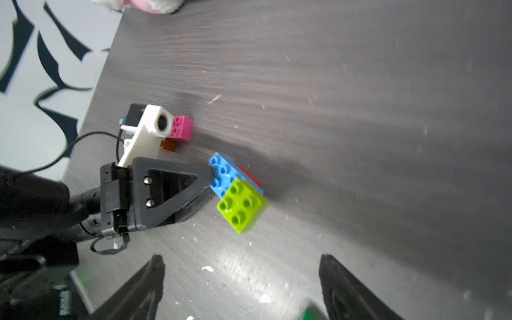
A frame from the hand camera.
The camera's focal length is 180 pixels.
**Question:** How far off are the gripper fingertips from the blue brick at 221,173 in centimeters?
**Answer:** 10

